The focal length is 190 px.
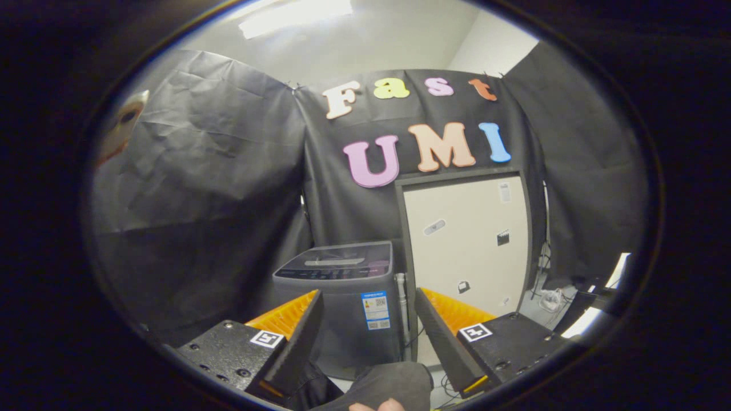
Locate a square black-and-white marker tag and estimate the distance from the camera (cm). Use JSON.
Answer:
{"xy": [266, 338], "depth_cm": 5.9}

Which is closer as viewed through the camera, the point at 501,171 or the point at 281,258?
the point at 501,171

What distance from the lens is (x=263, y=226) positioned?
26.10 inches

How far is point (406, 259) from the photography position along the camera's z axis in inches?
13.32

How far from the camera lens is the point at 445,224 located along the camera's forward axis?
13.16 inches

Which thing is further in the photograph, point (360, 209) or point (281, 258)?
point (360, 209)

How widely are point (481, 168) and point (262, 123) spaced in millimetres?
1118

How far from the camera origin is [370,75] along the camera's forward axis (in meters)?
0.829

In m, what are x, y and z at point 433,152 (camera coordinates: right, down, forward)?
(0.309, -0.338, 0.825)

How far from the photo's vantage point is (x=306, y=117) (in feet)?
2.785

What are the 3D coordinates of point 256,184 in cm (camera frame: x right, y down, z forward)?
(-43.8, -12.8, 62.0)

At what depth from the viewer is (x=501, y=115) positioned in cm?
77.5

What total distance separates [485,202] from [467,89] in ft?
3.386

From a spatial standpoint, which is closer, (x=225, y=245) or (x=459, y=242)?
(x=459, y=242)

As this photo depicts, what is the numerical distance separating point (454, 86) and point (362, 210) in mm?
1032

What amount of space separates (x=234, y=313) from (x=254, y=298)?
0.132 m

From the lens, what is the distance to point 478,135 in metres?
0.797

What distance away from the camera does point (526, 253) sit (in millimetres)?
335
